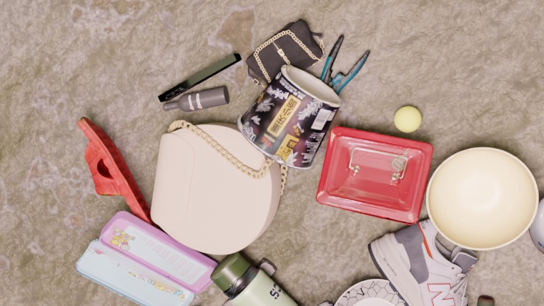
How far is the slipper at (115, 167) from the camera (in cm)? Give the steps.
Opposite edges: (83, 117), (136, 216)
True size across the view: about 19.3 cm
Size in pixels = sqrt((136 - 83)^2 + (216 - 117)^2) = 112 px
Focal length: about 660 px
Depth = focal length * true size / size in pixels = 660 * 19.3 / 112 = 113.7 cm
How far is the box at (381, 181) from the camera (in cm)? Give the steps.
Opposite edges: (323, 162), (426, 185)
True size across the view: about 16.2 cm
Size in pixels = sqrt((426 - 323)^2 + (185 - 162)^2) = 106 px
Depth = focal length * true size / size in pixels = 660 * 16.2 / 106 = 100.9 cm
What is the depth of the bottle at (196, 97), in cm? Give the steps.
Opposite edges: (163, 107), (229, 94)
True size across the view: about 11.2 cm
Size in pixels = sqrt((229 - 163)^2 + (107 - 94)^2) = 67 px
Depth = focal length * true size / size in pixels = 660 * 11.2 / 67 = 110.3 cm
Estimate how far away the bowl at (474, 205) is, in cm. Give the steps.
Opposite edges: (425, 199), (538, 199)
True size across the view: about 16.8 cm
Size in pixels = 538 - 425 = 113 px
Depth = focal length * true size / size in pixels = 660 * 16.8 / 113 = 98.1 cm
